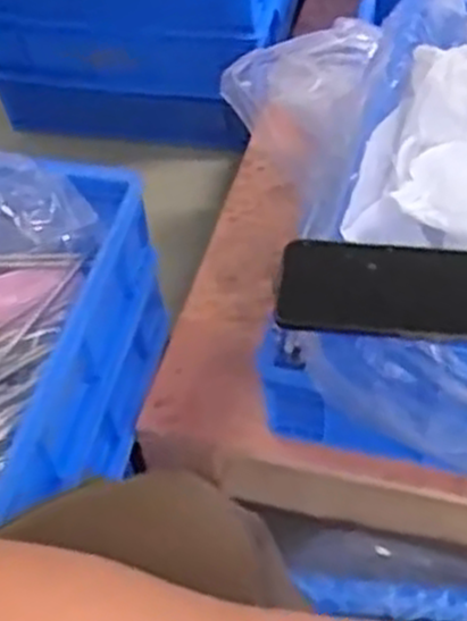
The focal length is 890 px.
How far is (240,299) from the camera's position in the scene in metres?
0.967

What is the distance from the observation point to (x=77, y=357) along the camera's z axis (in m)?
0.736

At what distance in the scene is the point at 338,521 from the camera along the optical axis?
2.950 ft

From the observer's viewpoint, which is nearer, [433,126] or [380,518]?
[433,126]

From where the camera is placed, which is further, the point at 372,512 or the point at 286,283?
the point at 372,512

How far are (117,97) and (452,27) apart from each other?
57.9 centimetres

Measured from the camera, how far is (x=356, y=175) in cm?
69.2

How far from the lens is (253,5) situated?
1.052m

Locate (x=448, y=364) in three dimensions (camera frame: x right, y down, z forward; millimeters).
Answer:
(144, 36, 597)

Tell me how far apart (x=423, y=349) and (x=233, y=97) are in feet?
1.627

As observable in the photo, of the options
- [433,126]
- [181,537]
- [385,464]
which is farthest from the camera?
[385,464]

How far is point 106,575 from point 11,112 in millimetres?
1019

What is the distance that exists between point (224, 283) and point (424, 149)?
35.1cm

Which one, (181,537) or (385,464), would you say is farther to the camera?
(385,464)

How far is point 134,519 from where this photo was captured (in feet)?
1.562

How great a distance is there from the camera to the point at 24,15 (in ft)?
3.790

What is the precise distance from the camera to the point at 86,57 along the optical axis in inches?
46.33

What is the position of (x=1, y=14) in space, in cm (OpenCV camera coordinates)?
(-30.8, -39.3, 115.9)

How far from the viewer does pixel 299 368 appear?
0.810 m

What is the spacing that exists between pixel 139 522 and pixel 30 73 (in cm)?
88.8

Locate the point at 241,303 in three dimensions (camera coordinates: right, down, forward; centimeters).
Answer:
(0.9, -0.9, 96.4)

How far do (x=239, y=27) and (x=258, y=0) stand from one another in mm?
42

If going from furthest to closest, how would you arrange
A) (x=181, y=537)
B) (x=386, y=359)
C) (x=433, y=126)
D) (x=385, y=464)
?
1. (x=385, y=464)
2. (x=433, y=126)
3. (x=386, y=359)
4. (x=181, y=537)
